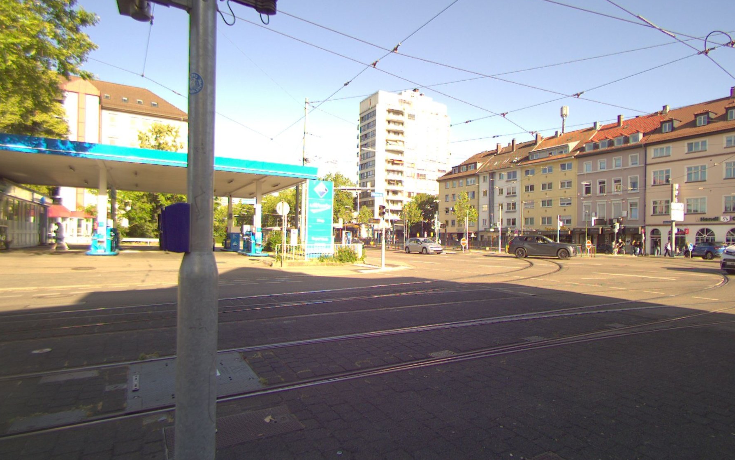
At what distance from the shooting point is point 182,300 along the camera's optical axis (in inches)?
318

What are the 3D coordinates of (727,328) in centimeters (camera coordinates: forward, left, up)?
(614, -556, -147)

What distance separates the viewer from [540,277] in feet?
43.8

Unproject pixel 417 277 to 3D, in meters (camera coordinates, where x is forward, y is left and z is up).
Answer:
(13.08, -1.63, -1.49)

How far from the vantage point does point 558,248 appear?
93.2 ft

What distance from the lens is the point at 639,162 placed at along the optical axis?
179 ft

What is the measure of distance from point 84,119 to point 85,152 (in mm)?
38087

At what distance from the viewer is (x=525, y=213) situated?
233 feet

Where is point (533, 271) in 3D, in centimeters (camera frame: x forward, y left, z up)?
(1585, -655, -157)

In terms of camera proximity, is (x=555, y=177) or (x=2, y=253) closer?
(x=2, y=253)

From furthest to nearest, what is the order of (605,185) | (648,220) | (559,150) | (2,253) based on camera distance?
(559,150)
(605,185)
(648,220)
(2,253)

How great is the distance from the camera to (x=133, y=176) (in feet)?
87.6

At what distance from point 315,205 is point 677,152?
173 ft

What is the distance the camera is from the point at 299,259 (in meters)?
18.3

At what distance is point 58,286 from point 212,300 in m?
6.39

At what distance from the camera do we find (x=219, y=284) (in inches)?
442

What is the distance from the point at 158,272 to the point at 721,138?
60065 millimetres

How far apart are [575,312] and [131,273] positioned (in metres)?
13.5

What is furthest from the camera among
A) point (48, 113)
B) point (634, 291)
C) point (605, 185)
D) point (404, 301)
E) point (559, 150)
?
point (559, 150)

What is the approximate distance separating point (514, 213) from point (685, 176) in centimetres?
2678

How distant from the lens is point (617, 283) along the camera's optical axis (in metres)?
12.2

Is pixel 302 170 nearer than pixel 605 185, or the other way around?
pixel 302 170

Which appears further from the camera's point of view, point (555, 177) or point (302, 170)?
point (555, 177)
